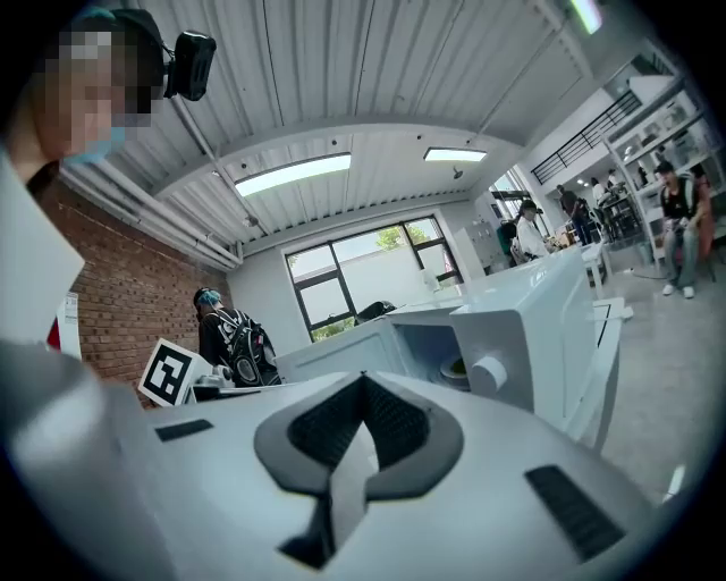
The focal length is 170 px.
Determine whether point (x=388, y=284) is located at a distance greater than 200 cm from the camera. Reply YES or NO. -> YES.
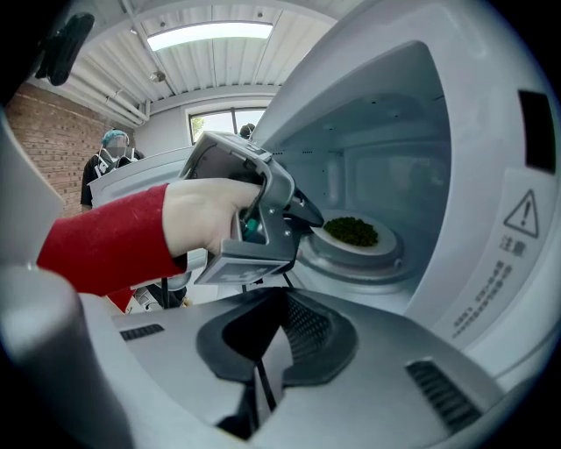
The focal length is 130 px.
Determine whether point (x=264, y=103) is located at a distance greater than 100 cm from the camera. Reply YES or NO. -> YES.
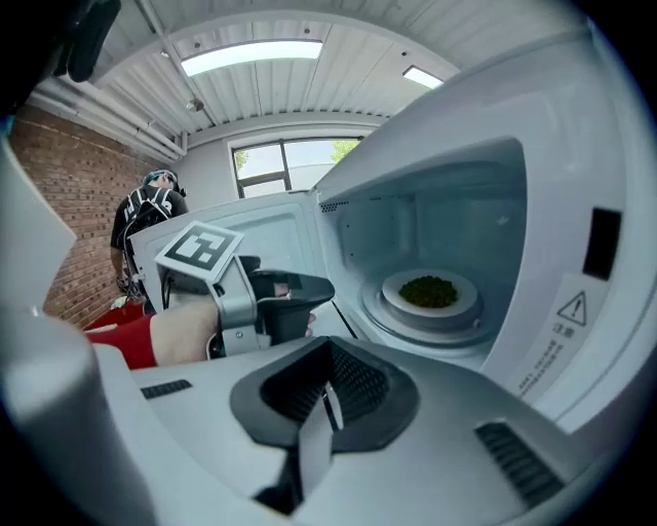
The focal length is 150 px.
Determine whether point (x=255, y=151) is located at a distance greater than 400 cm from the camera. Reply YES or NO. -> NO.
